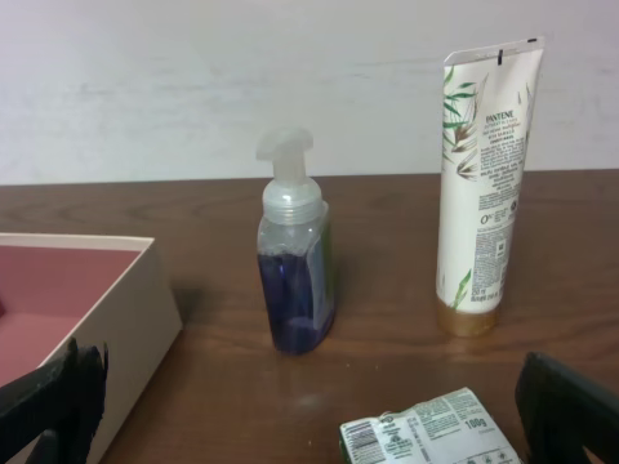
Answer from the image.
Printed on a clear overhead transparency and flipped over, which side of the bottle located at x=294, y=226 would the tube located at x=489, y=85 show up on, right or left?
Left.
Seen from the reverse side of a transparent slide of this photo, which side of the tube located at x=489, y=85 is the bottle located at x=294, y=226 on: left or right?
Right.
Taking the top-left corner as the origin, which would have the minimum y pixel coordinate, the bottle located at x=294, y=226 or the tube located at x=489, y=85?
The tube.
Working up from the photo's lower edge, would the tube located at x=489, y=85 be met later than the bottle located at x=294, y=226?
Yes.
